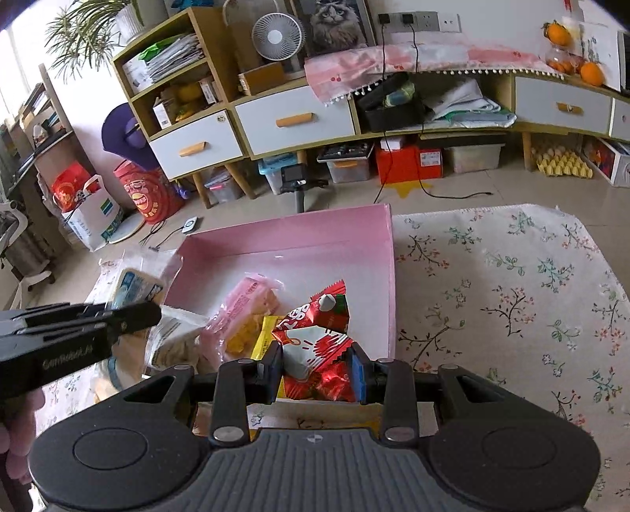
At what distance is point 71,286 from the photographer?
1191mm

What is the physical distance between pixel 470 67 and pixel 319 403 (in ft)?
3.099

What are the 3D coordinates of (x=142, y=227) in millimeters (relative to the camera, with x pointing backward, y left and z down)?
(-1289, 889, -259)

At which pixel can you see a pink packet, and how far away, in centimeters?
(244, 311), 24.6 centimeters

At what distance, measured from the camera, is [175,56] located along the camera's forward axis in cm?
65.4

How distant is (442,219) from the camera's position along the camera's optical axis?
1.009 ft

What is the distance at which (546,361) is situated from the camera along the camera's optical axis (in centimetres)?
17.0

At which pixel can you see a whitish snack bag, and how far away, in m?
(173, 339), 0.224 m

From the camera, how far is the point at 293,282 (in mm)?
297

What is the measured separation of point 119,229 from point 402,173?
1480 millimetres

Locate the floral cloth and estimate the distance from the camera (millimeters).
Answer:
(512, 295), 219 millimeters

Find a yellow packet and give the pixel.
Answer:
(267, 335)

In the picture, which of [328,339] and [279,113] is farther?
[279,113]

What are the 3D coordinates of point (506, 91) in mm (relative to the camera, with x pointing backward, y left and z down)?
(-646, -607, -597)

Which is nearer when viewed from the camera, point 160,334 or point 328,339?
point 328,339

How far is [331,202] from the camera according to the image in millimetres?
962

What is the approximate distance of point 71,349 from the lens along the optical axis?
0.093 m

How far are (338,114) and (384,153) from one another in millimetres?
199

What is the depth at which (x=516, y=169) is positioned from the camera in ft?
2.796

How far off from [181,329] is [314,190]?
2.955 ft
